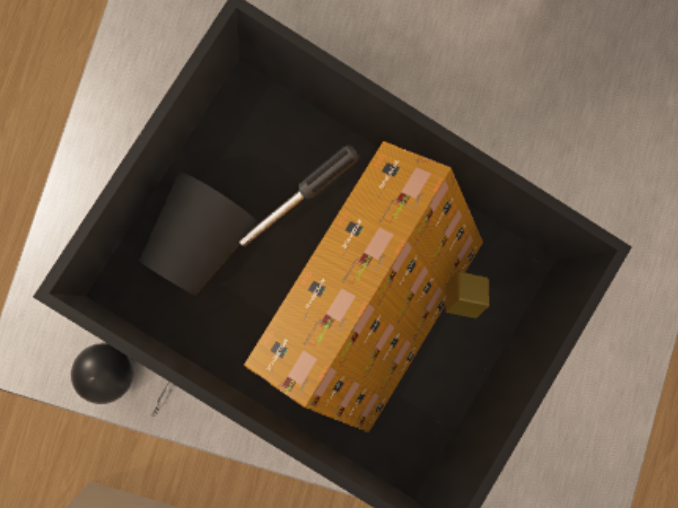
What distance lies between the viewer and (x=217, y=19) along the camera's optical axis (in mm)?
560

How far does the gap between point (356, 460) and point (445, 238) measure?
0.800 feet

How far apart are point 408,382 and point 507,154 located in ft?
0.838

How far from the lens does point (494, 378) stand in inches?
26.13

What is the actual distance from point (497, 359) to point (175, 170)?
0.374 m

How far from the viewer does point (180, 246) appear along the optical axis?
58.0cm

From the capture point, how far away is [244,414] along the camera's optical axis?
21.13 inches

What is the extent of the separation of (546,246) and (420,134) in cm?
18.6

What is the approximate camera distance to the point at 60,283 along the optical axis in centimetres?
54.0

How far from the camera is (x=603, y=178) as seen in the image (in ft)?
2.359

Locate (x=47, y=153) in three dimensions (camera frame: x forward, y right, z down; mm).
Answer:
(1564, -690, -239)

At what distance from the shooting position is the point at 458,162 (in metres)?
0.605

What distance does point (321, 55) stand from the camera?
569 millimetres

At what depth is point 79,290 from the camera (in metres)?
0.606

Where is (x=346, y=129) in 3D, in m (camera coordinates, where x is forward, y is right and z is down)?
(0.686, 0.008, -0.126)

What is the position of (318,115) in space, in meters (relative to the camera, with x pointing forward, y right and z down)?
(0.684, -0.021, -0.140)
